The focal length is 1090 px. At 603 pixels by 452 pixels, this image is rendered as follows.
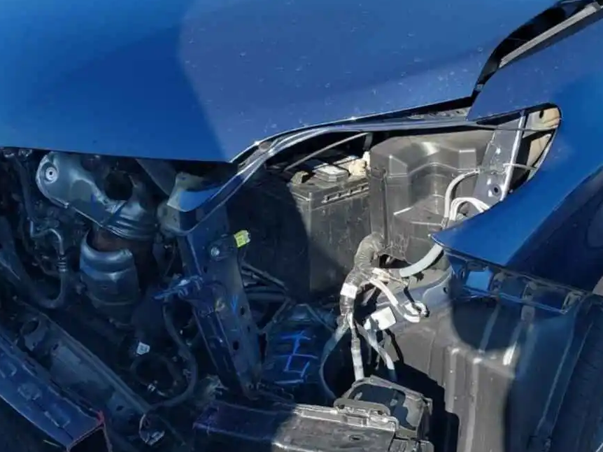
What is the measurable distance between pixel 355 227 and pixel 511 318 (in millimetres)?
437

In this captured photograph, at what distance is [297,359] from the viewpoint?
2.26 meters

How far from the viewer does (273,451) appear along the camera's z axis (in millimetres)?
2088

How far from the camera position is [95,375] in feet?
7.93

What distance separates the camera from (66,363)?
247cm

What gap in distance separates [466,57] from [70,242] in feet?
3.28

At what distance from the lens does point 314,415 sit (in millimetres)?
2112

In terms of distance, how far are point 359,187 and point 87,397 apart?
701mm

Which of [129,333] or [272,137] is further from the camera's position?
[129,333]

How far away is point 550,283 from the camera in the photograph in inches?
79.3

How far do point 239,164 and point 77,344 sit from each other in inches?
26.1

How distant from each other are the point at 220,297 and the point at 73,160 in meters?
0.46

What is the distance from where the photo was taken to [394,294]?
2.16m

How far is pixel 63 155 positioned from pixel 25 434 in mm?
563

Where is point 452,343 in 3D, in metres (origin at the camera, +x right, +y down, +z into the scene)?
(0.29, 0.22, 2.08)

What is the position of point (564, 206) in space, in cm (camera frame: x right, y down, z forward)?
(48, -3, 198)

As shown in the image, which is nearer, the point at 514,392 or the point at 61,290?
the point at 514,392

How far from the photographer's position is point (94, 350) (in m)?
2.51

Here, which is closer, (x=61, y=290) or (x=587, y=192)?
(x=587, y=192)

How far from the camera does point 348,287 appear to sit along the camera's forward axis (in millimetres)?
2228

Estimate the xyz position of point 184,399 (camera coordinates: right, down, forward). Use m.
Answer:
(-0.23, 0.35, 2.34)
